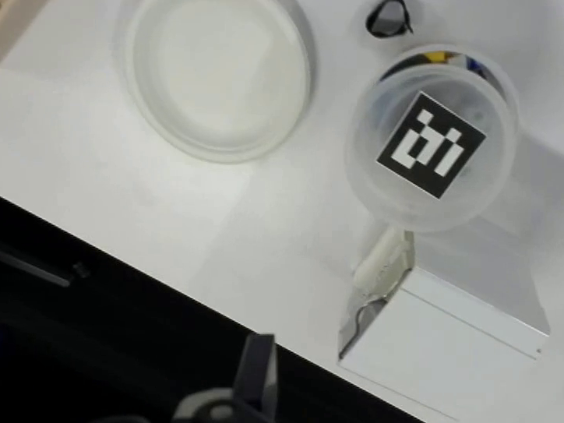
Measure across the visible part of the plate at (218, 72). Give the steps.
True span ≈ 15.2 cm
Edges: (126, 78), (312, 78)
Apparent span = 312 − 126 = 186 px
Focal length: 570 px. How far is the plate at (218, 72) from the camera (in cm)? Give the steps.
Depth = focal length × true span ÷ apparent span = 570 × 15.2 ÷ 186 = 46.6 cm
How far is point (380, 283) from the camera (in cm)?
45.4
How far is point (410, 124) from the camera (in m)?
0.40
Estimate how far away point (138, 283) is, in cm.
166.9
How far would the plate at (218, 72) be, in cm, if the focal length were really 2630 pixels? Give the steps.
Depth = focal length × true span ÷ apparent span = 2630 × 15.2 ÷ 186 = 214.9 cm
